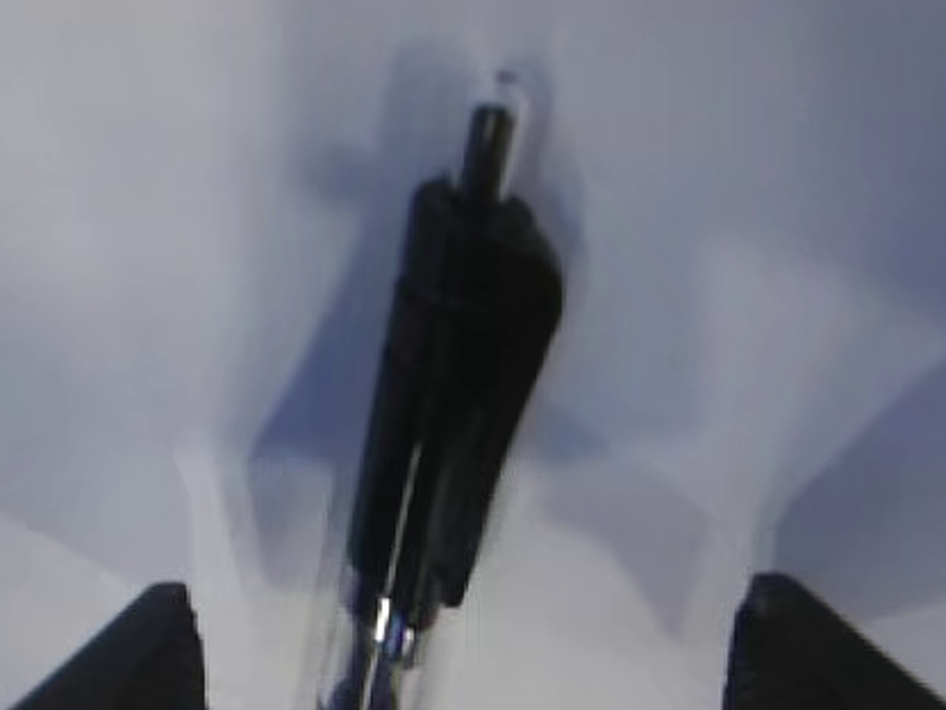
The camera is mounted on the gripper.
**Question:** depth of the pen seen at <430, 492>
A. 114 mm B. 61 mm
**Answer:** A. 114 mm

**Question:** Please give the horizontal and the vertical move that line up the jaws with the pen seen at <430, 492>. A rough figure will do.
**Answer:** 3 mm left / 15 mm up

